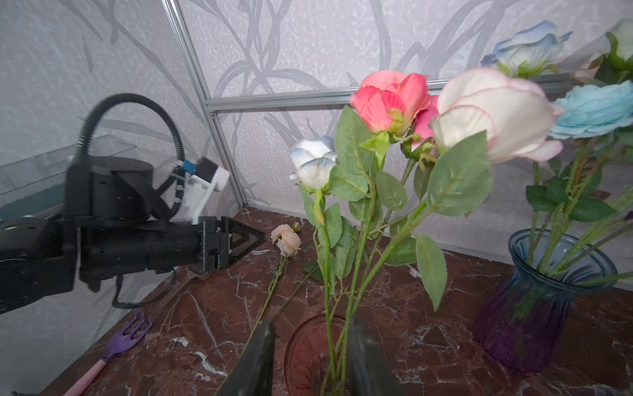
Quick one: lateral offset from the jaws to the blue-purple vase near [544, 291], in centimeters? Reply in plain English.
The left-right offset of the blue-purple vase near [544, 291] with respect to the end effector is 32.1 cm right.

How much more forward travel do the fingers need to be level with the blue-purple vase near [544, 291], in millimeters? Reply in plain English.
The along-axis distance from the fingertips to the blue-purple vase near [544, 291] works out to 151 mm.

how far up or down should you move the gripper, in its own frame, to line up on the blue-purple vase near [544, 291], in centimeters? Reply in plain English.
The TCP, moving up or down in the end effector's frame to center on the blue-purple vase near [544, 291], needs to go 15.0 cm down.

